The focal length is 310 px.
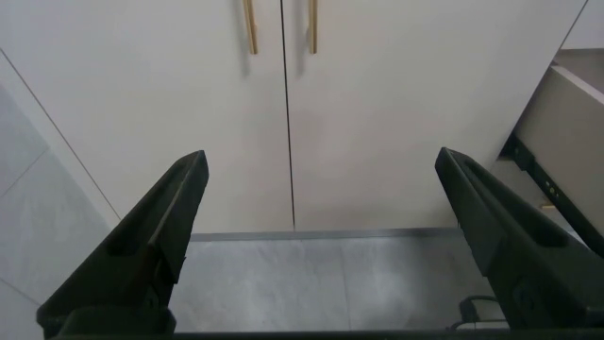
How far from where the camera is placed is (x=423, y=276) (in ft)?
2.428

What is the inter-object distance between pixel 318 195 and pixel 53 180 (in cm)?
48.0

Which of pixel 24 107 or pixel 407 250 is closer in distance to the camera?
pixel 24 107

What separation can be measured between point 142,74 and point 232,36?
0.146 meters

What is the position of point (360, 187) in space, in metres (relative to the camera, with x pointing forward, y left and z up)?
(0.616, -0.119, -0.030)

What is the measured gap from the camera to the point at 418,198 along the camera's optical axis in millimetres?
646

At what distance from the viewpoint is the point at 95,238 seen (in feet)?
2.073

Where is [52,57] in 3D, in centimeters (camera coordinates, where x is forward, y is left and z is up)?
(41.7, 34.0, 15.7)

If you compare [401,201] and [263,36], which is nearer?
[263,36]

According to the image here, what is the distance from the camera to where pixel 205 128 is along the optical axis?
0.506 m

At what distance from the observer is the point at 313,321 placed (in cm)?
67.2

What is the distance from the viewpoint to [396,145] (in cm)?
54.4

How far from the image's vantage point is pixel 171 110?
1.570ft

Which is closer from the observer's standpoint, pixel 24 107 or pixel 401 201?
pixel 24 107

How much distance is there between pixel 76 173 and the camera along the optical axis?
56.9 cm

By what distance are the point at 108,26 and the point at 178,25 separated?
9.1 centimetres

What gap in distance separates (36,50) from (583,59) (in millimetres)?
797
